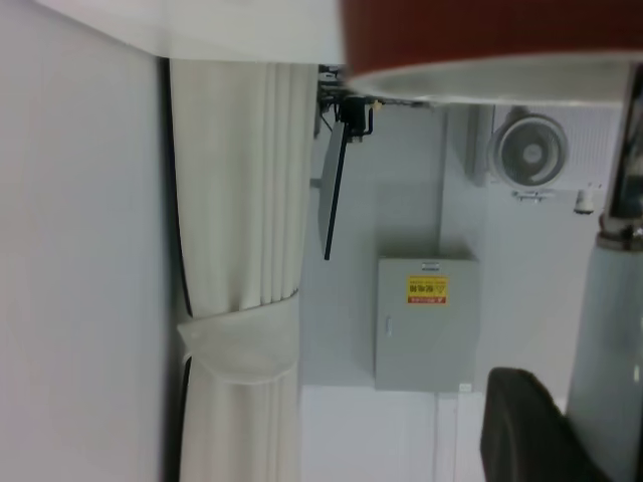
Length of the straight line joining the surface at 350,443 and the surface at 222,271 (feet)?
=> 8.3
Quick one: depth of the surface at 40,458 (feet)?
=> 1.6
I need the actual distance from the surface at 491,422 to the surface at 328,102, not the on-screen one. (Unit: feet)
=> 6.2
